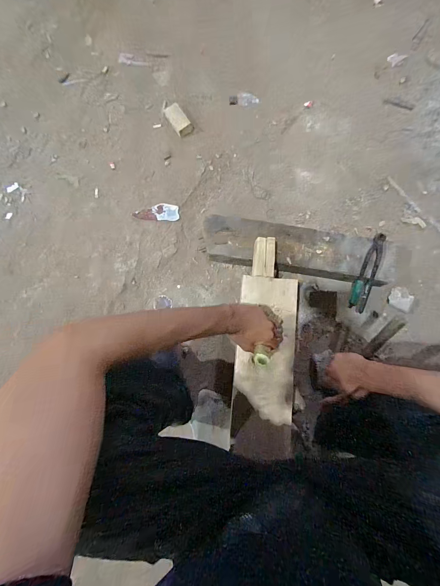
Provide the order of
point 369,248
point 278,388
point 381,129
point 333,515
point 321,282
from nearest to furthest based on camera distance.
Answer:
1. point 333,515
2. point 278,388
3. point 369,248
4. point 321,282
5. point 381,129

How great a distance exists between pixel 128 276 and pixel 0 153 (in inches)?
23.34

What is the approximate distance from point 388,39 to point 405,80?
6.61 inches

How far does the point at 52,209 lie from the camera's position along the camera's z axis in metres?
0.813

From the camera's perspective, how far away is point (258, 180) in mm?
822

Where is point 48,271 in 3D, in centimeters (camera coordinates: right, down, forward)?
(-50.4, -6.2, 76.2)

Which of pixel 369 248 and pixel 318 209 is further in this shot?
pixel 318 209

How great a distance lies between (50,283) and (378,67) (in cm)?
127.1

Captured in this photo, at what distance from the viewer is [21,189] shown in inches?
31.83

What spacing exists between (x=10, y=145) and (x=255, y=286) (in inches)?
35.99

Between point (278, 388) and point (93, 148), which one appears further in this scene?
point (93, 148)

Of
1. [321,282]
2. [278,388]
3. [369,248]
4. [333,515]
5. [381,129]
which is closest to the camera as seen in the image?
[333,515]

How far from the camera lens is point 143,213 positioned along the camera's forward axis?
0.793 meters

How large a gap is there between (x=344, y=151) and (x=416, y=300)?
0.508 meters

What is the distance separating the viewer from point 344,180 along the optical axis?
0.812 m

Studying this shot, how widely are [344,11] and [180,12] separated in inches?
23.26

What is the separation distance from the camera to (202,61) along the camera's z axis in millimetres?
898

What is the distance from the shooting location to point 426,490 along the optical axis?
373mm

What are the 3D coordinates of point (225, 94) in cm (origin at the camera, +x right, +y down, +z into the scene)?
(1.7, -67.4, 88.2)

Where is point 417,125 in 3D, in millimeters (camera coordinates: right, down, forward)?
(636, -539, 838)

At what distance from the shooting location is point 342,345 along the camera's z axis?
742 mm

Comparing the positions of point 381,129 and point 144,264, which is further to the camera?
point 381,129

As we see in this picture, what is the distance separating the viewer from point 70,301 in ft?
2.479
